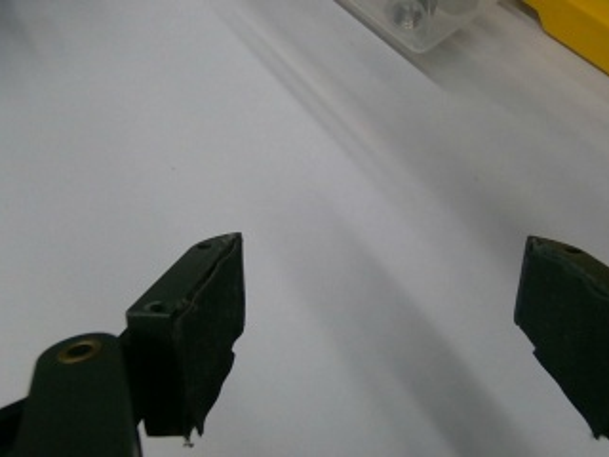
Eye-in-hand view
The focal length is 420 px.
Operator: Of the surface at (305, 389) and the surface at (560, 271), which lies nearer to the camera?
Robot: surface at (560, 271)
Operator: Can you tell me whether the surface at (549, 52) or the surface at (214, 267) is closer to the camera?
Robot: surface at (214, 267)
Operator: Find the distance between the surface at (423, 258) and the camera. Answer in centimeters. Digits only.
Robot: 18.2
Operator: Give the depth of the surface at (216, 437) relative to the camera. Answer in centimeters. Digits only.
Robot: 17.5
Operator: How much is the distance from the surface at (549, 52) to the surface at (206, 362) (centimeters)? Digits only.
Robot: 23.1
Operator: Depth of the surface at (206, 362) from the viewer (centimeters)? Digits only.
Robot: 7.8
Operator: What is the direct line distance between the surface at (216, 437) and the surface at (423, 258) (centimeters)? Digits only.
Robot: 11.6
